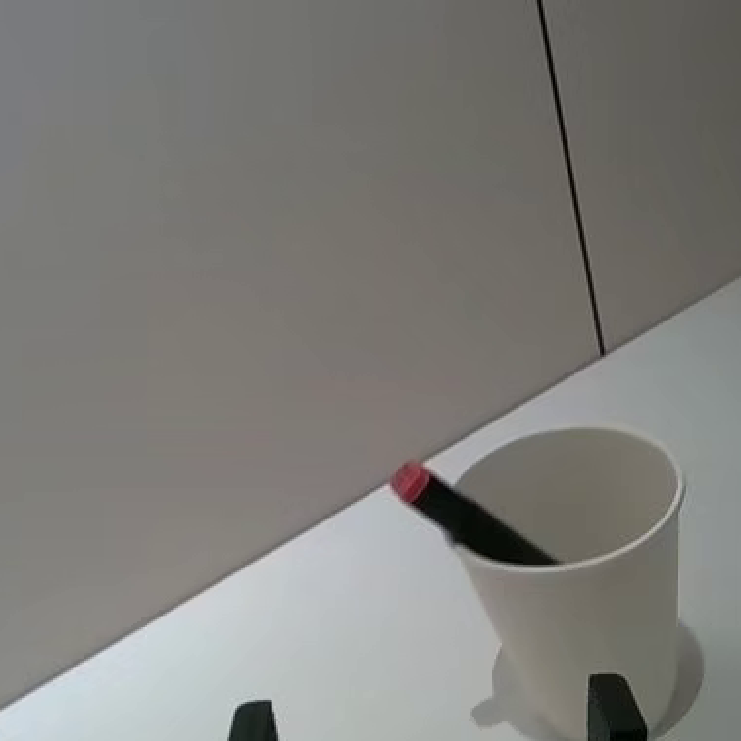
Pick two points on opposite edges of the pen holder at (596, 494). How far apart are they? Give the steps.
True span ≈ 12.5 cm
Opposite edges: (563, 735), (572, 429)
Apparent span = √((572 - 563)² + (735 - 429)²) = 306 px
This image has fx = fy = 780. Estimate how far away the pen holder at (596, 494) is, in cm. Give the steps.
Depth = focal length × true span / apparent span = 780 × 12.5 / 306 = 31.9 cm
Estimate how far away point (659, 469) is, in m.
0.287
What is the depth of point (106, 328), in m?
0.406
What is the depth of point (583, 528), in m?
0.327
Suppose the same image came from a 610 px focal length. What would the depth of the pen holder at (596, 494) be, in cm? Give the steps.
Depth = focal length × true span / apparent span = 610 × 12.5 / 306 = 24.9 cm
